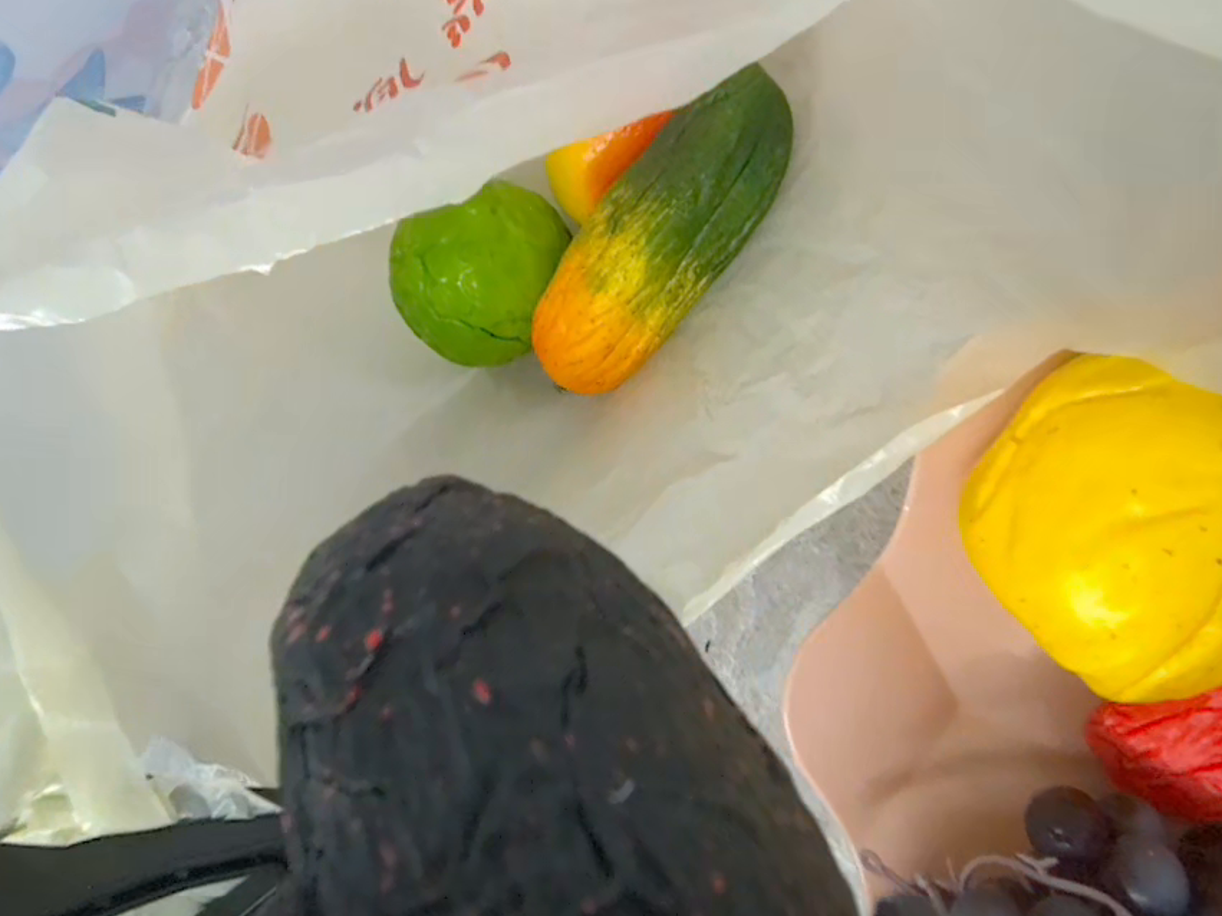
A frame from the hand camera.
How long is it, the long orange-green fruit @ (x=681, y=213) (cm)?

It's 13cm long.

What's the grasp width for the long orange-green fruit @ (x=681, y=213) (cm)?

About 5cm.

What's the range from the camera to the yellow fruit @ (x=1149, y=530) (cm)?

20cm, roughly.

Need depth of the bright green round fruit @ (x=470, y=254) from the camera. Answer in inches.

Maybe 14in.

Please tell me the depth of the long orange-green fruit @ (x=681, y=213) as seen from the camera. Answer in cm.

Approximately 34cm.

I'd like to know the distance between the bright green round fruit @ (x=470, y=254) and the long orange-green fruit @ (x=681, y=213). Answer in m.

0.08m or so.

